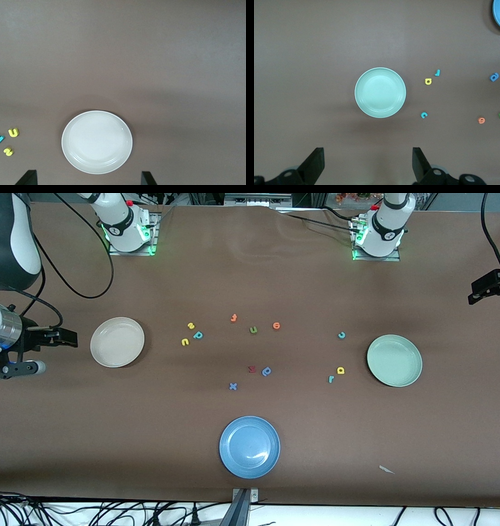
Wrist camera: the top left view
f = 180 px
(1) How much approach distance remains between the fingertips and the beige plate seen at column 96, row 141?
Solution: 34.5 cm
